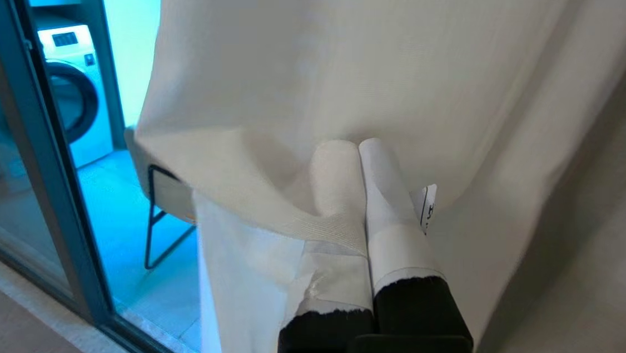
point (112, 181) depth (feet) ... 7.5
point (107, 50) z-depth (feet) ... 7.2
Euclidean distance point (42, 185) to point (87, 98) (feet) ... 4.2
